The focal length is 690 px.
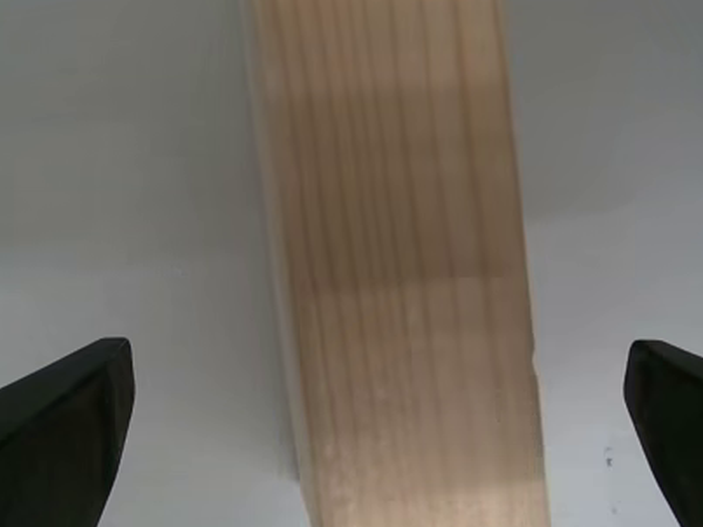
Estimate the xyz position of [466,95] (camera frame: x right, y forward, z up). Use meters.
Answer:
(0.017, 0.100, 0.024)

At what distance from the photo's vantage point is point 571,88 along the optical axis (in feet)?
0.562

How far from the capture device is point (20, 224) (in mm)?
155

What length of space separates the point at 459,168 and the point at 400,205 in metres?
0.010

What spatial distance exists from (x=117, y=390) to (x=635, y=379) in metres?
0.078

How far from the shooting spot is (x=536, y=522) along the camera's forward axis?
10.8cm

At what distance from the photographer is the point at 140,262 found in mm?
159

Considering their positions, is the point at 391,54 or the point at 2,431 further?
the point at 391,54

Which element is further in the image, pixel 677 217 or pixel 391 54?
pixel 677 217

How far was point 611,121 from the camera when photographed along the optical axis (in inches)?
6.83

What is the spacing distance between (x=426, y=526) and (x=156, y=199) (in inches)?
3.76

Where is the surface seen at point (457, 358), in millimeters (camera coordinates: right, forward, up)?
(16, 104, -14)

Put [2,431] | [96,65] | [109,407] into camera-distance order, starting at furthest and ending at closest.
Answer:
[96,65], [109,407], [2,431]

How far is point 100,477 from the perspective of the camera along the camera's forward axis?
0.093 m

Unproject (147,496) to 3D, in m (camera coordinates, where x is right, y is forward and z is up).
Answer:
(-0.049, 0.162, -0.056)

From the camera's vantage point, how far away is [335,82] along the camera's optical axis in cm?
9.7

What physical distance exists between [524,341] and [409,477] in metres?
0.027

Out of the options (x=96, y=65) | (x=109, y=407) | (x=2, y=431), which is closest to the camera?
(x=2, y=431)

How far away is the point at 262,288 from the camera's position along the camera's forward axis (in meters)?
0.163

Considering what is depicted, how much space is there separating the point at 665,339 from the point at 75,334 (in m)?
0.147

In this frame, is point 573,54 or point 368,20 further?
point 573,54

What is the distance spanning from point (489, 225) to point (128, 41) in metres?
0.101

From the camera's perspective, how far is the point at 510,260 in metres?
0.103
